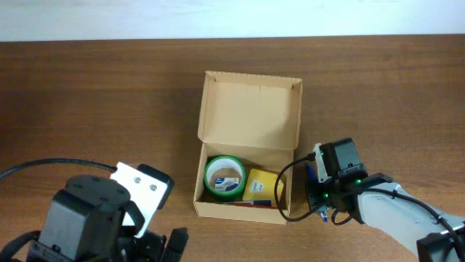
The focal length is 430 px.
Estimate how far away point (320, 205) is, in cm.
85.3
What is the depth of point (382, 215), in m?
0.612
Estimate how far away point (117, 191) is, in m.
0.407
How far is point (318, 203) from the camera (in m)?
0.852
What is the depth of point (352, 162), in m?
0.735
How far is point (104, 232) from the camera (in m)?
0.392
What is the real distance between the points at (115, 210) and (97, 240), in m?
0.033
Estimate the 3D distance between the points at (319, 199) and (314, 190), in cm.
2.2
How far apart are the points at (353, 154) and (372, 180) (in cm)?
6.8
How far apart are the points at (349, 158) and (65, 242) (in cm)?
49.6
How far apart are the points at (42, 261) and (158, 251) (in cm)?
13.9
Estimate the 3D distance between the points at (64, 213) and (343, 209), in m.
0.450
